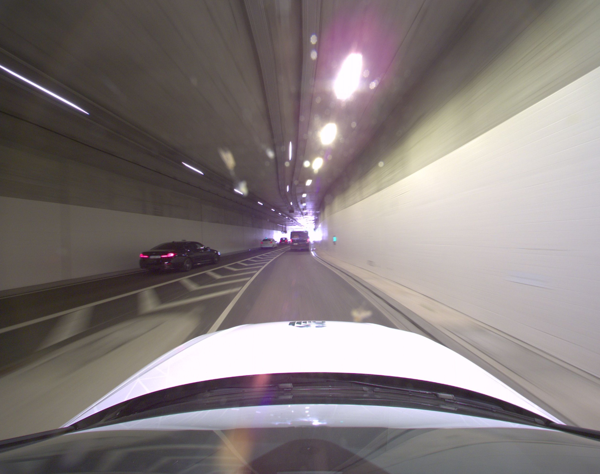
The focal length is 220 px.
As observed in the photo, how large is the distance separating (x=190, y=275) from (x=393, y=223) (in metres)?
8.33

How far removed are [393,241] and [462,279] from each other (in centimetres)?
296

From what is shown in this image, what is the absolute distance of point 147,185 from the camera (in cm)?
1335

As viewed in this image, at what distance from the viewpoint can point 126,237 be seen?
1182 centimetres

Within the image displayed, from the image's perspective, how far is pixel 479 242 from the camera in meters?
3.71

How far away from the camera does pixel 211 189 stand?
15.8 meters

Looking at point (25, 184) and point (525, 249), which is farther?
point (25, 184)

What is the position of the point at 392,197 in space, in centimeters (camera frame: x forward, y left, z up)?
(694, -273, 117)

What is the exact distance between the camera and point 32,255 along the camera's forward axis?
26.2 feet

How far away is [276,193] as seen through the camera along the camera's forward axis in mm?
17895

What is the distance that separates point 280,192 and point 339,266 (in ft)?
28.8

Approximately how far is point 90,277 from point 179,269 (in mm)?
3468

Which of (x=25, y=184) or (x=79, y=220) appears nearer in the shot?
(x=25, y=184)

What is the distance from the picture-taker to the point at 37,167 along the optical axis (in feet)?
27.1

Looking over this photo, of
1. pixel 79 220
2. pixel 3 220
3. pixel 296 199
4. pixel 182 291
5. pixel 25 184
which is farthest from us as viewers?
pixel 296 199

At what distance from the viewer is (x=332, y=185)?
611 inches

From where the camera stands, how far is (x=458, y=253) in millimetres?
4220

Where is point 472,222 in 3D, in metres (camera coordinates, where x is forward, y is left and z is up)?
(3.84, -2.87, 0.22)

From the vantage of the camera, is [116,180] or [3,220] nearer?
[3,220]

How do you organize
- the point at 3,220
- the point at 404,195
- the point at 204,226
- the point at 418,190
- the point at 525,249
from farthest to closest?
the point at 204,226
the point at 3,220
the point at 404,195
the point at 418,190
the point at 525,249

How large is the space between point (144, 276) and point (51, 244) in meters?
3.31

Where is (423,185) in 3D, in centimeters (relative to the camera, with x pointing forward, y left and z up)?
(528, -281, 116)

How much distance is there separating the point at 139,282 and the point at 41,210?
15.0 ft
